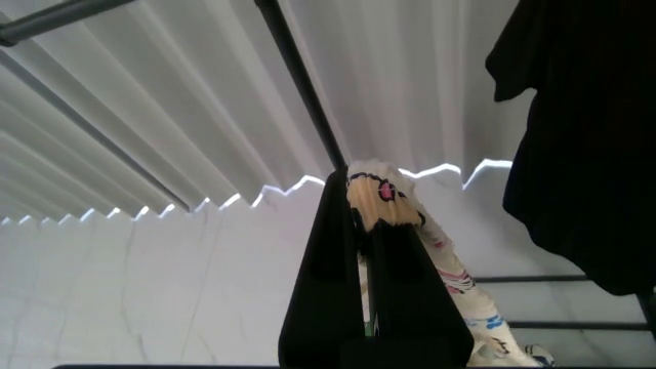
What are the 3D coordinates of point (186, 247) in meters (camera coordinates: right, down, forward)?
(-0.647, 0.285, 1.545)

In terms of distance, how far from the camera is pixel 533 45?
0.50 m

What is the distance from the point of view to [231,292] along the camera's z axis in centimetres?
136.3

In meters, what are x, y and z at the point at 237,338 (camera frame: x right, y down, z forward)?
(-0.331, 0.575, 1.250)

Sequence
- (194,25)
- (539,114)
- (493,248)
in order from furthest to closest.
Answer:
(493,248) > (194,25) > (539,114)

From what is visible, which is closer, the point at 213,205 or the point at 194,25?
the point at 194,25

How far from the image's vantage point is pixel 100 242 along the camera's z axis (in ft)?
5.62

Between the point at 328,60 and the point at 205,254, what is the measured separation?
0.99 meters

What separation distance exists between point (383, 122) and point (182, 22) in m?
0.79

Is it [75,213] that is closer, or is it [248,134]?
[248,134]

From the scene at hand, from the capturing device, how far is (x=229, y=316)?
1.31m

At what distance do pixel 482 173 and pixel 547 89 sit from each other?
34.10 inches

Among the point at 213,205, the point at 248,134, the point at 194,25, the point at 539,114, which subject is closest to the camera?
the point at 539,114

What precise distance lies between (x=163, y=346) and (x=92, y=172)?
2.756 feet

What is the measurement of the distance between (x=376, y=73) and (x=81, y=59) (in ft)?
3.09

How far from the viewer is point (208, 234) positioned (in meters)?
1.55

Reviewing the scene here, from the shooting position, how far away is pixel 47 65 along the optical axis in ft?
3.40

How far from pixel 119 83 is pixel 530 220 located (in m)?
1.30

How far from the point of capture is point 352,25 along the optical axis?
100.0 centimetres

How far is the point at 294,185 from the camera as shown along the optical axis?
1567mm

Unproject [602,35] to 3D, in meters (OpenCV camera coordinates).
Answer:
(0.352, -0.192, 0.420)

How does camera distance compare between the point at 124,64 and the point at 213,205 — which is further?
the point at 213,205

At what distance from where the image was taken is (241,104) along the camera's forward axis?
4.139 ft
